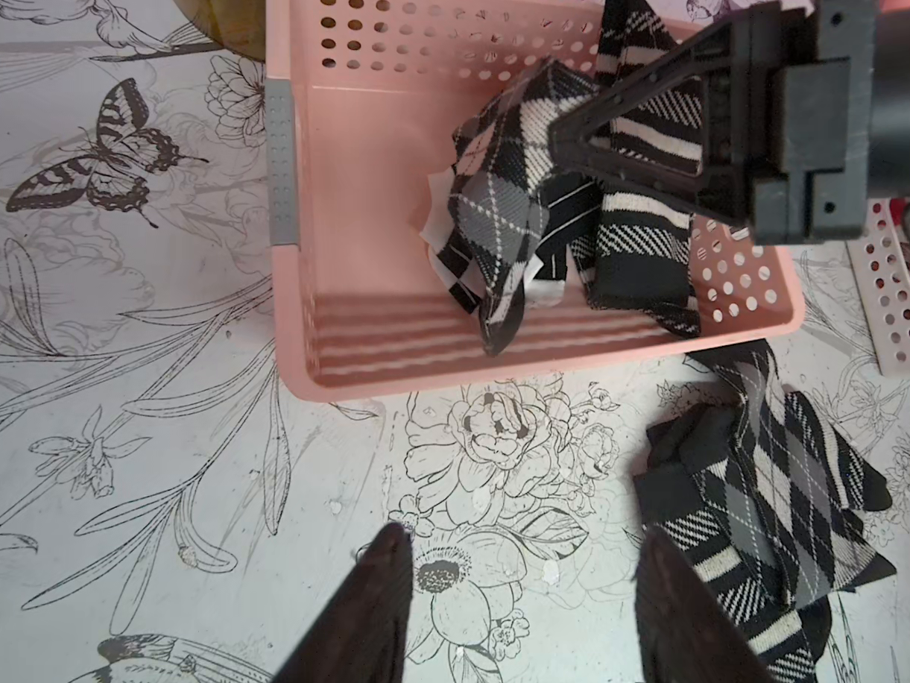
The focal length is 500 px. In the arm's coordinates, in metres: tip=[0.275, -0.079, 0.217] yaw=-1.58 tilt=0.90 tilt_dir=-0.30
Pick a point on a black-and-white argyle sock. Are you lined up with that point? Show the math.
Black-and-white argyle sock: at (501, 218)
Spot straight below the gripper: (399, 506)
Error right in the picture: about 0.021 m
Error up in the picture: about 0.113 m
Picture right, in the arm's axes = (cos(yaw), sin(yaw)) = (cos(-1.58), sin(-1.58)) = (-0.009, -1.000)
Picture up, in the arm's axes = (-sin(yaw), cos(yaw)) = (1.000, -0.009)
Move = error right * picture right + error up * picture up = 0.021 * (-0.009, -1.000) + 0.113 * (1.000, -0.009) = (0.113, -0.022) m
Goal = tip + move = (0.275, -0.079) + (0.113, -0.022) = (0.388, -0.101) m
Length of the move = sqrt(0.113^2 + (-0.022)^2) = 0.115 m
Lined up (within 0.02 m)? 0.115 >= 0.02, so no
